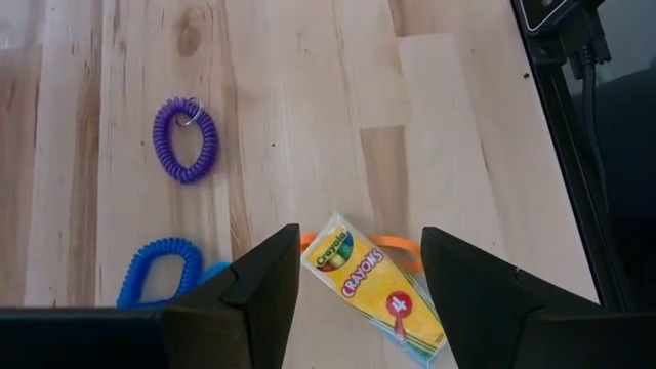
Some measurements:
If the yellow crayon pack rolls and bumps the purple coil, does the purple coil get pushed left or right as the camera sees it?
left
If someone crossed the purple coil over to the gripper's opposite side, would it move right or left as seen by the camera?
right
